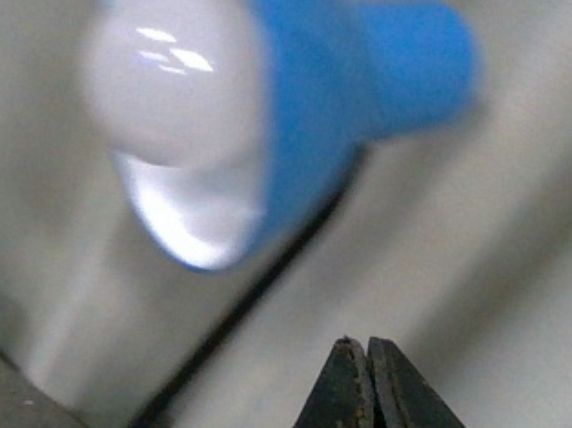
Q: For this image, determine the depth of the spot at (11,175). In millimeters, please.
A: 500 mm
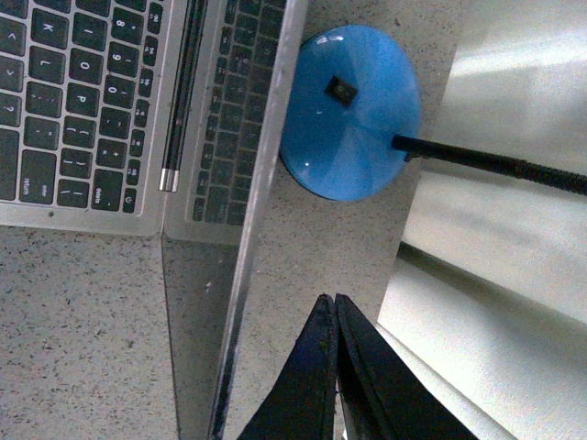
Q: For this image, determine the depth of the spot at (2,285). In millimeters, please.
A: 232 mm
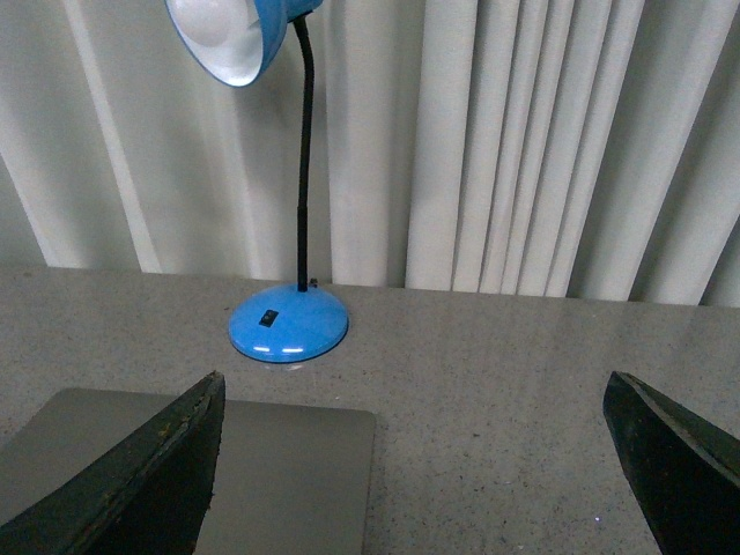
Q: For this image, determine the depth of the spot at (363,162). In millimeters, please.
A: 541 mm
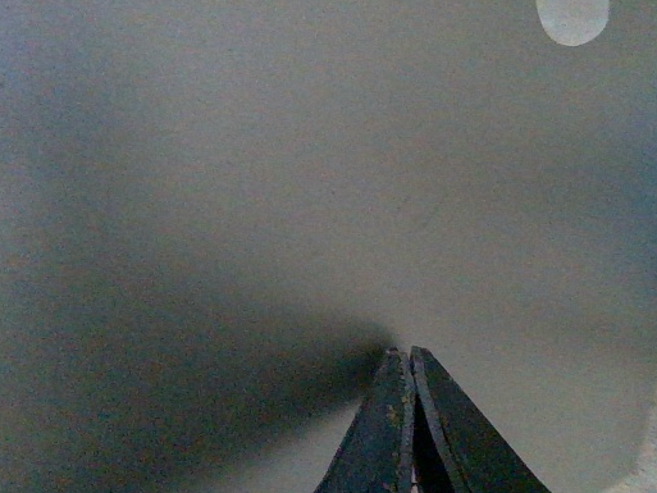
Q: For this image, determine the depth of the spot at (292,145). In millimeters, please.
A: 85 mm
